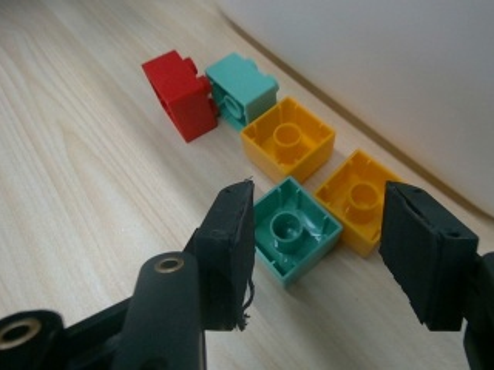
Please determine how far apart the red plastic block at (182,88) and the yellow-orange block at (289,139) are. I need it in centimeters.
About 5.5 cm
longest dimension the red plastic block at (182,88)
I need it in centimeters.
About 4.1 cm
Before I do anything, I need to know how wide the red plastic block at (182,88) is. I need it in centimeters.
About 2.3 cm
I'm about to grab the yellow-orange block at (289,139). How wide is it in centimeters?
About 3.5 cm
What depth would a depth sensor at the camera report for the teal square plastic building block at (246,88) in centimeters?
About 15.4 cm
